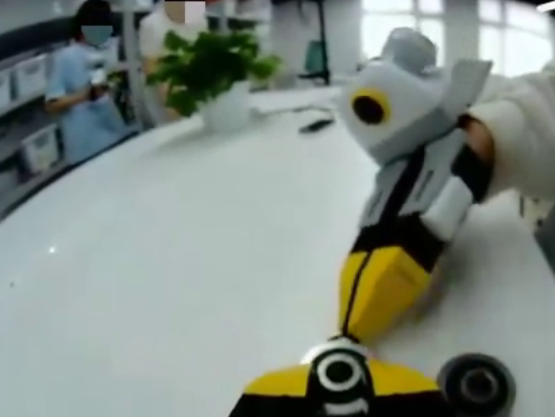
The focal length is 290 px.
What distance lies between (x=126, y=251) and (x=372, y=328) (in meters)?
0.26

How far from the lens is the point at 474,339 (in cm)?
12.3

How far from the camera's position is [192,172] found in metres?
0.48

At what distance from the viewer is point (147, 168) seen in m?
0.58

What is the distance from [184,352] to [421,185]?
6.82 inches

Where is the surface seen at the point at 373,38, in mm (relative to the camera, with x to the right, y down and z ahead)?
(1426, -2869, 3980)

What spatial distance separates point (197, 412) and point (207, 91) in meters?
0.69

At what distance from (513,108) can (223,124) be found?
2.251 ft

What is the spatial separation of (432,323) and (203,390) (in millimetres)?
139

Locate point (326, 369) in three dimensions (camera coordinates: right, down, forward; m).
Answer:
(0.020, 0.073, 0.116)

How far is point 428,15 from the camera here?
342.6 cm

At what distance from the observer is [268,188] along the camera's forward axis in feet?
1.16

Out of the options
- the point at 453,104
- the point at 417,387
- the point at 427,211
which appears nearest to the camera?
the point at 417,387

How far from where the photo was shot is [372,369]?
9.8 centimetres

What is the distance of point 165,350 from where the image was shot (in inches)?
6.27

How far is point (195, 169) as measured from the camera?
1.592ft

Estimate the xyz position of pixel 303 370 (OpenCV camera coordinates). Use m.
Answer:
(0.008, 0.065, 0.103)

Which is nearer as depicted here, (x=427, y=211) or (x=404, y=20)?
(x=427, y=211)

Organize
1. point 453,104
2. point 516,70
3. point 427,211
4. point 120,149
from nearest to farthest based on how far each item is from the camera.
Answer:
point 427,211, point 453,104, point 120,149, point 516,70

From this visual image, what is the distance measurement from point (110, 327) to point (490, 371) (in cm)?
24.8

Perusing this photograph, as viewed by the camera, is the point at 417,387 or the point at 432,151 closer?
the point at 417,387

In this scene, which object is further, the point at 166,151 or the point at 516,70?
the point at 516,70

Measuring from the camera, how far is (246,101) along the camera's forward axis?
2.485 ft
